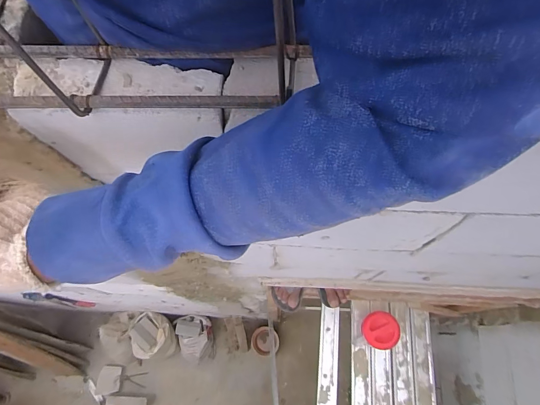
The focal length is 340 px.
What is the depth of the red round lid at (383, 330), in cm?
130.2
